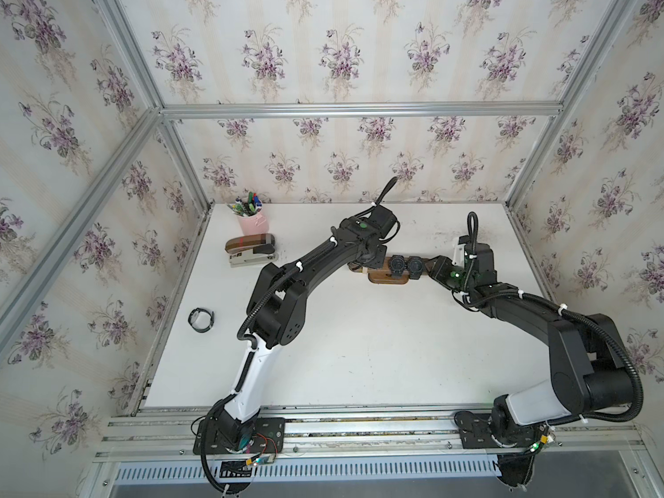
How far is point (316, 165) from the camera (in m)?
1.139
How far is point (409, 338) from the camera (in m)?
0.903
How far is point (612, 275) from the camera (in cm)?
82.5
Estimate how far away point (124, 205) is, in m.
0.859
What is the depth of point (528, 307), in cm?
57.1
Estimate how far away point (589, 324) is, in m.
0.492
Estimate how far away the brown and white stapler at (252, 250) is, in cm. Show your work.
Real size ≈ 15.4 cm
Edge pixels: (228, 254), (275, 246)
Size in the image = sqrt((275 - 228)^2 + (254 - 246)^2) = 48 px
Focal length ≈ 320 px
Depth = focal length * real size / size in the image = 320 * 15.4 / 48 = 102.7 cm
